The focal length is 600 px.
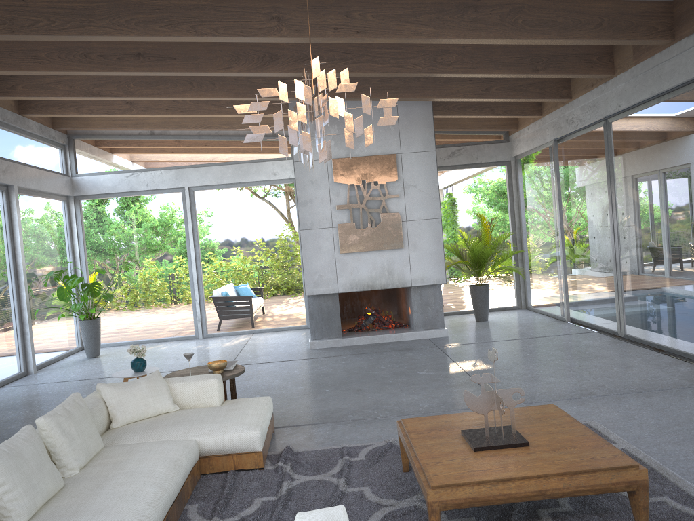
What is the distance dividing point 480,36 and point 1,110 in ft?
21.5

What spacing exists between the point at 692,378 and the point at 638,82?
313 cm

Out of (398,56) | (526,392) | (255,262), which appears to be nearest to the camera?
(526,392)

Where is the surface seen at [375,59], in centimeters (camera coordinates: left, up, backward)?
(-32, 226, -675)

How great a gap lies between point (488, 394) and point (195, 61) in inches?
200

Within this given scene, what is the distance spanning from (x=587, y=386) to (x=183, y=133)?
7931mm

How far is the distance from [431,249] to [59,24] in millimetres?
5362

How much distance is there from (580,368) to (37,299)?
25.2ft

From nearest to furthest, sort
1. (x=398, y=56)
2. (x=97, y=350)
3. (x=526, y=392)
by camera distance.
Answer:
(x=526, y=392)
(x=398, y=56)
(x=97, y=350)

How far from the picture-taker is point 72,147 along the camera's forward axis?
1044cm

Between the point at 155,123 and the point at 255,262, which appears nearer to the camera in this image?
the point at 155,123

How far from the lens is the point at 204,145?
1058 cm

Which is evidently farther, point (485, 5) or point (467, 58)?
point (467, 58)

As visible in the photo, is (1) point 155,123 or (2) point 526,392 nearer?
(2) point 526,392

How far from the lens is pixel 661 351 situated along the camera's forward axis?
6561 millimetres

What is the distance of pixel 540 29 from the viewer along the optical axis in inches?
222

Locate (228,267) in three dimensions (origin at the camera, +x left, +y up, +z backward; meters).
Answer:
(2.11, -0.13, -10.67)

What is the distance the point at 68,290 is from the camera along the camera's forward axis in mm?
8967

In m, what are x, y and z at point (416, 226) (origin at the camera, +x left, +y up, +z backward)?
(-1.00, 0.48, -8.63)

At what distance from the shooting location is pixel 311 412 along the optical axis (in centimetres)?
541

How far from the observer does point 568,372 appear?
238 inches

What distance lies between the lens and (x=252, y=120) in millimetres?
3036

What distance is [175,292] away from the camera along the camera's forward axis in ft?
34.9
